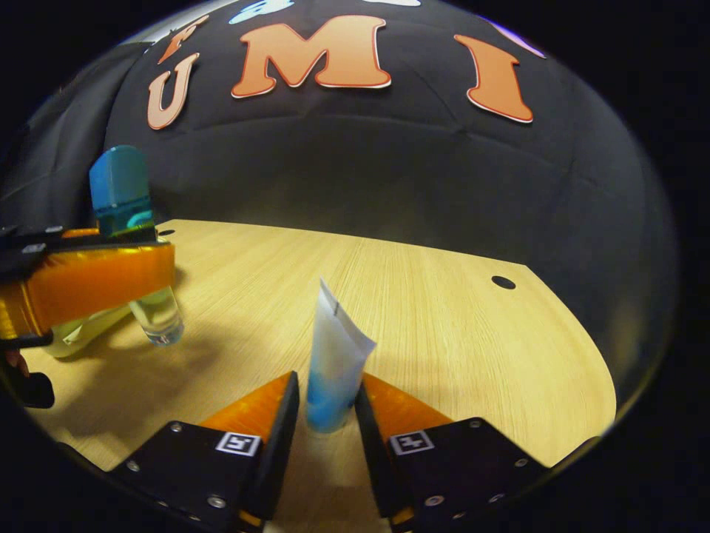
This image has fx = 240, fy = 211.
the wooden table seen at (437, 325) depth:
11.0 inches
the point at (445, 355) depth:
9.0 inches
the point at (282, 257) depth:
16.5 inches
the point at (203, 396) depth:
5.7 inches
